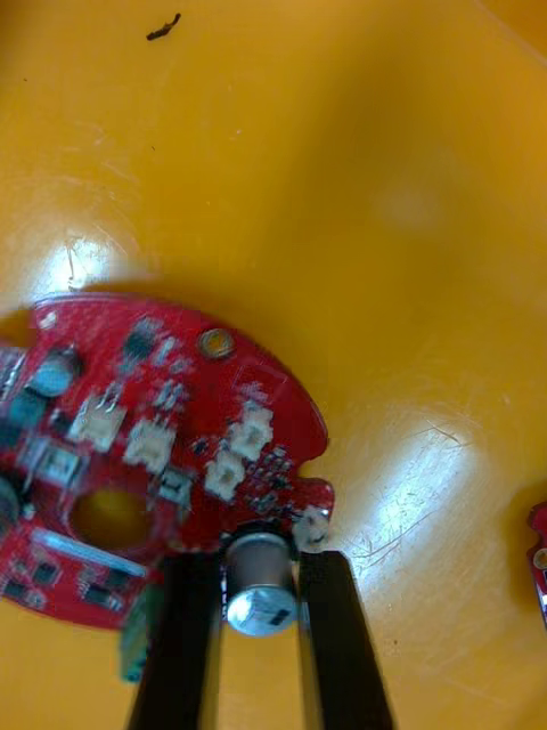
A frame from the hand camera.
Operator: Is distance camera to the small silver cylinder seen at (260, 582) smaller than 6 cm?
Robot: Nope
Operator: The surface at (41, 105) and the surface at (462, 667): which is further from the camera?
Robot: The surface at (462, 667)
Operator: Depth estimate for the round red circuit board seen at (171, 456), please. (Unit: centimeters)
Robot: 9.6 cm
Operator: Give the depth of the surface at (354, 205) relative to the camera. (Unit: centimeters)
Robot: 9.9 cm
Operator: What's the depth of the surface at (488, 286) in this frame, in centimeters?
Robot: 10.7 cm
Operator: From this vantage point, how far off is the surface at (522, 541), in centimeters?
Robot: 12.8 cm
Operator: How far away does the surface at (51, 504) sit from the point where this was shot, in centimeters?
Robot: 9.5 cm
